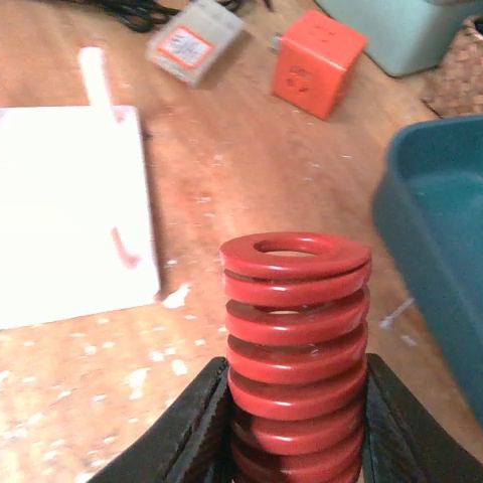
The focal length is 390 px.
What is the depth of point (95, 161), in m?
0.27
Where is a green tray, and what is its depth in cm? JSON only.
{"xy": [462, 176], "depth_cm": 34.8}
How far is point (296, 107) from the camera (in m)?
0.36
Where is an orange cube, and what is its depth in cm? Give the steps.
Location: (319, 52)
Edge pixels: (294, 104), (335, 21)
Size in pixels = sqrt((335 - 294)**2 + (104 - 21)**2) = 93 px
Physical size ~ 7.8 cm
Distance = focal length * physical size / size in pixels = 390 * 7.8 / 93 = 32.7 cm
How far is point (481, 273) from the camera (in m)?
0.31
